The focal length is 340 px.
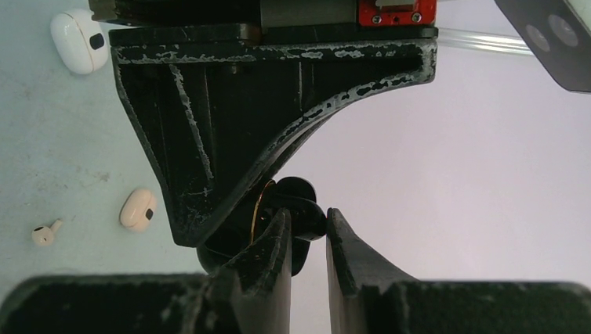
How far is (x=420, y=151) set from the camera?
78.6 centimetres

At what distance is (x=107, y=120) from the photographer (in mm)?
381

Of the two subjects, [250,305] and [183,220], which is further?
[183,220]

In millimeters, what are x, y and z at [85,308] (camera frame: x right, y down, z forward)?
(-20, 14, 33)

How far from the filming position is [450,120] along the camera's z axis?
0.795 metres

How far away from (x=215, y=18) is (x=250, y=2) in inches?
0.55

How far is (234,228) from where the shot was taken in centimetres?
14.5

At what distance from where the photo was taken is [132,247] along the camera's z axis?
46.3 cm

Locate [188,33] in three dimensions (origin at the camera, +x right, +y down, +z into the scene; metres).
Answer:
(-0.031, -0.039, 0.099)

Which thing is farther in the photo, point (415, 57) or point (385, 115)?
point (385, 115)

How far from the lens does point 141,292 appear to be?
0.034 metres

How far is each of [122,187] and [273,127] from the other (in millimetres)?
374

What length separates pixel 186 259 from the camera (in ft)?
2.044

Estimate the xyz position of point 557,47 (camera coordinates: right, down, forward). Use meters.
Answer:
(0.073, -0.033, 0.090)

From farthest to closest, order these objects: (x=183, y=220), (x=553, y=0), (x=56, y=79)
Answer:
(x=56, y=79)
(x=183, y=220)
(x=553, y=0)

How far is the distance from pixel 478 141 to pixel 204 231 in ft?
2.594

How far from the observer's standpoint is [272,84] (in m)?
0.106

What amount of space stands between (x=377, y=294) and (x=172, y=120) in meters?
0.106

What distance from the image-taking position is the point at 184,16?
108 mm

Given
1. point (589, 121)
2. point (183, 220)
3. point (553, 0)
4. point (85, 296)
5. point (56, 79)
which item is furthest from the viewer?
point (589, 121)

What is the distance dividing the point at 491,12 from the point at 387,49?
2.814 ft

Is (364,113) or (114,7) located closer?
(114,7)

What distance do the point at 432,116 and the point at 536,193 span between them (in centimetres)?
28.5
